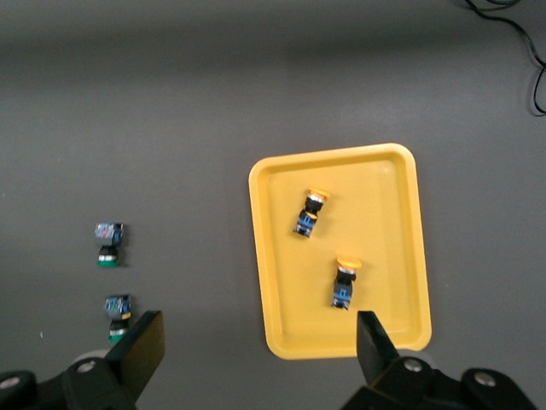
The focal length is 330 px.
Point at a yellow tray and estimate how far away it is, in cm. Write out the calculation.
Pixel: (368, 221)
Edges: (329, 150), (350, 356)
Apparent size = sqrt((350 - 329)**2 + (356 - 150)**2) = 207 px
Actual size ~ 33.3 cm
Distance from the camera = focal length * actual size / apparent size = 330 * 33.3 / 207 = 53.1 cm
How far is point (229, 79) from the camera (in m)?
0.574
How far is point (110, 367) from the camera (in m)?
0.110
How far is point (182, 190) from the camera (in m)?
0.592
